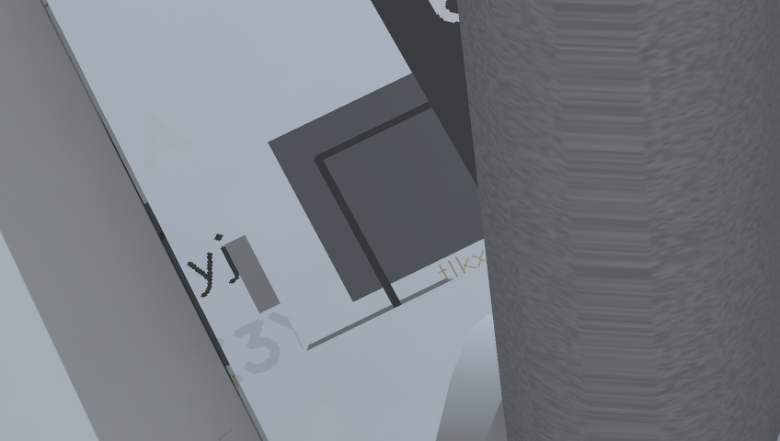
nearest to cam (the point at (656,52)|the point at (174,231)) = point at (656,52)
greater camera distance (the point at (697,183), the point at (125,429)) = point at (125,429)
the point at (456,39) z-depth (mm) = 748
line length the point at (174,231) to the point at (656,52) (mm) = 361
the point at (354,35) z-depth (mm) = 753
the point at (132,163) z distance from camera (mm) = 744
